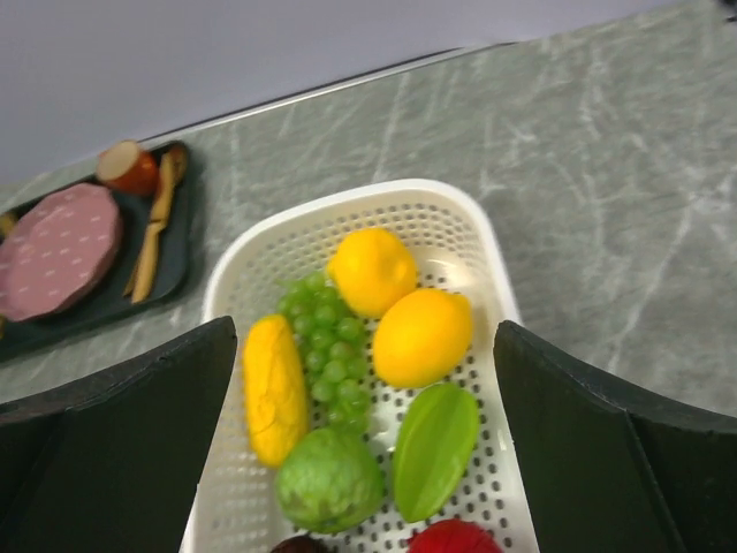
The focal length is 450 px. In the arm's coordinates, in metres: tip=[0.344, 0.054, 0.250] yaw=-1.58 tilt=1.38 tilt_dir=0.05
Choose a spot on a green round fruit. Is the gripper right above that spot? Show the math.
Green round fruit: pixel (329, 479)
Where the gripper would land: (461, 428)
Offset right in the picture ≈ -0.083 m
Offset up in the picture ≈ -0.034 m
Picture right, in the arm's axes = (cos(yaw), sin(yaw)) = (cos(-1.58), sin(-1.58)) = (-0.009, -1.000)
Picture up, in the arm's axes = (-sin(yaw), cos(yaw)) = (1.000, -0.009)
Move = offset right × picture right + offset up × picture up = -0.083 × (-0.009, -1.000) + (-0.034) × (1.000, -0.009) = (-0.033, 0.083) m
Target = tip + move = (0.344, 0.054) + (-0.033, 0.083) = (0.311, 0.137) m
Distance to move = √((-0.033)² + 0.083²) = 0.089 m
Lined up (within 0.02 m)? 0.089 ≥ 0.02, so no
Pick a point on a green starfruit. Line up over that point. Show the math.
Green starfruit: pixel (434, 447)
Where the gripper would land: (461, 428)
Offset right in the picture ≈ -0.018 m
Offset up in the picture ≈ -0.013 m
Picture right, in the arm's axes = (cos(yaw), sin(yaw)) = (cos(-1.58), sin(-1.58)) = (-0.009, -1.000)
Picture up, in the arm's axes = (-sin(yaw), cos(yaw)) = (1.000, -0.009)
Move = offset right × picture right + offset up × picture up = -0.018 × (-0.009, -1.000) + (-0.013) × (1.000, -0.009) = (-0.013, 0.018) m
Target = tip + move = (0.344, 0.054) + (-0.013, 0.018) = (0.331, 0.072) m
Distance to move = √((-0.013)² + 0.018²) = 0.022 m
Lined up before the move (within 0.02 m)? 0.022 ≥ 0.02, so no
